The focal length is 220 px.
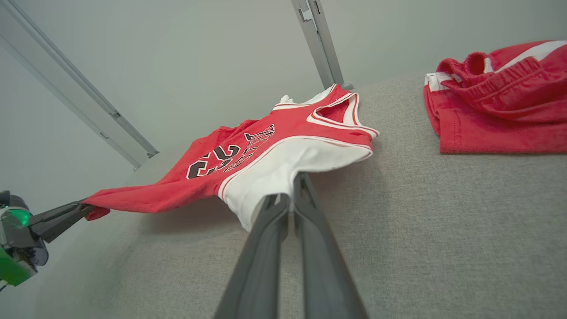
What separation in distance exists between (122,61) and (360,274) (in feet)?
3.38

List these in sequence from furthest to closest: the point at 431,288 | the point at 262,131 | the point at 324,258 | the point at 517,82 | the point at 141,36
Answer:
the point at 141,36, the point at 262,131, the point at 517,82, the point at 431,288, the point at 324,258

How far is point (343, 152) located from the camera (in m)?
0.16

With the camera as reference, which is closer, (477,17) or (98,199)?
(98,199)

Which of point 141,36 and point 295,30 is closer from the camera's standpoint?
point 295,30

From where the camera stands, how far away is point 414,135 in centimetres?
24.4

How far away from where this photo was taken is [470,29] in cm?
54.1

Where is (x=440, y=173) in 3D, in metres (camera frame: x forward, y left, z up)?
(0.198, -0.146, -0.014)

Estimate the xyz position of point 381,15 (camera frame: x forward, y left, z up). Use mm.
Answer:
(565, -262, 377)

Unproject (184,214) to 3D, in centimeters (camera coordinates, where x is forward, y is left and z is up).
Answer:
(33.2, 15.0, -8.6)

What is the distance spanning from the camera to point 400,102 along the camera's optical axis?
0.998ft

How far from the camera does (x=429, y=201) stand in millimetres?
185

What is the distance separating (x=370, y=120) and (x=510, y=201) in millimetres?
172

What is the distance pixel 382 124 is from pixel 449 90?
90mm

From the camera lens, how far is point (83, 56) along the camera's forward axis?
32.28 inches

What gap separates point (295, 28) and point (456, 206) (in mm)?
618

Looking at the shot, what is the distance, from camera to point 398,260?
0.545ft

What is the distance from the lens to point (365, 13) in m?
0.57

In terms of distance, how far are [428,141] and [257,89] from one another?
2.095ft

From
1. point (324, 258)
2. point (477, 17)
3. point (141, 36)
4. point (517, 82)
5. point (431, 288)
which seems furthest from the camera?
point (141, 36)

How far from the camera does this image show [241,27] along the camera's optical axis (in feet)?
2.13

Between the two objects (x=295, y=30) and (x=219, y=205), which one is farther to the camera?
(x=295, y=30)

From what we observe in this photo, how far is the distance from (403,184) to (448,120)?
0.08 meters
